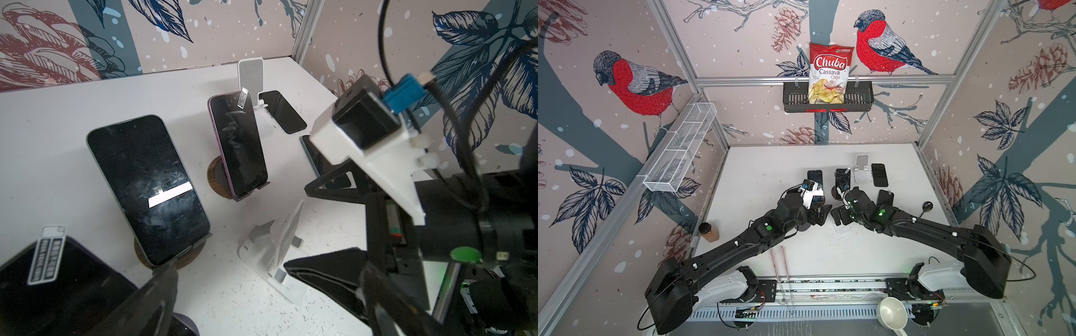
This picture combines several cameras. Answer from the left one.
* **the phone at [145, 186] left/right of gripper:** Left.
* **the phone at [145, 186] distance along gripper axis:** 11.1 centimetres.
